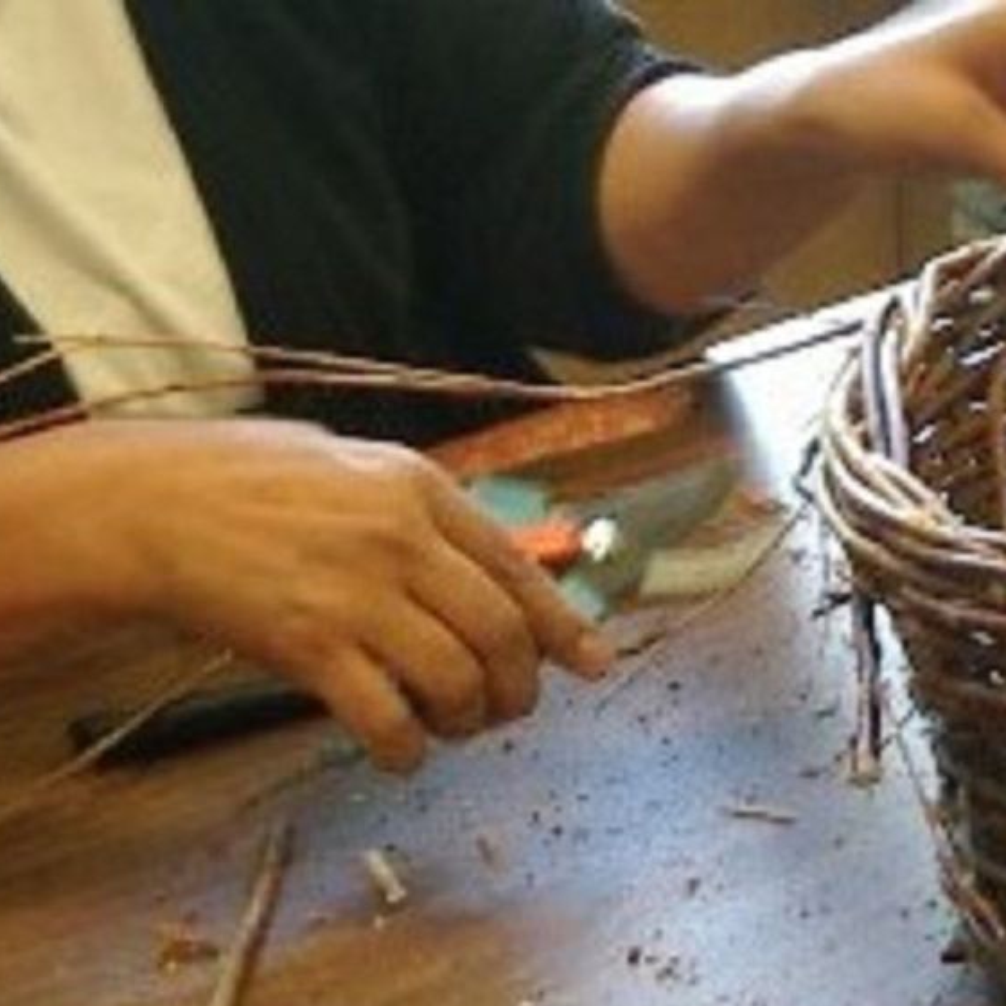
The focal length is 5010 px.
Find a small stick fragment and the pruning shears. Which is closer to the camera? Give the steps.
Small stick fragment: pixel (236, 961), depth: about 125.5 cm
Pruning shears: pixel (552, 543), depth: about 140.9 cm
Compare the depths: 125.5 < 140.9
Closer to the camera: small stick fragment
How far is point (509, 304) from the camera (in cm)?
174.8
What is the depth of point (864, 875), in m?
1.28
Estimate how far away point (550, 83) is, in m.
1.71
